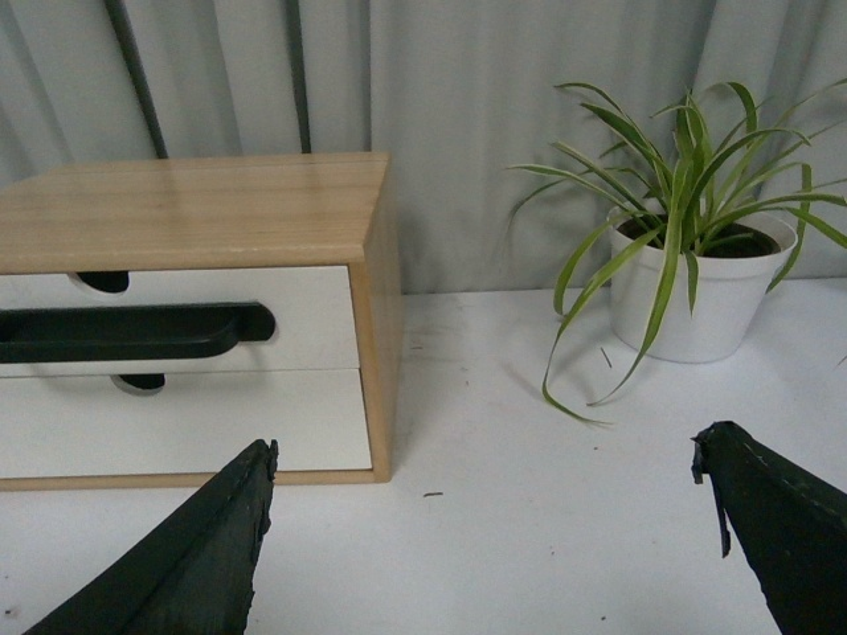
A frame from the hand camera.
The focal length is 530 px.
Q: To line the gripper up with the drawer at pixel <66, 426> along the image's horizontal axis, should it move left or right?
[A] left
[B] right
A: A
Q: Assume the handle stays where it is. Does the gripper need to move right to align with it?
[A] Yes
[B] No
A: B
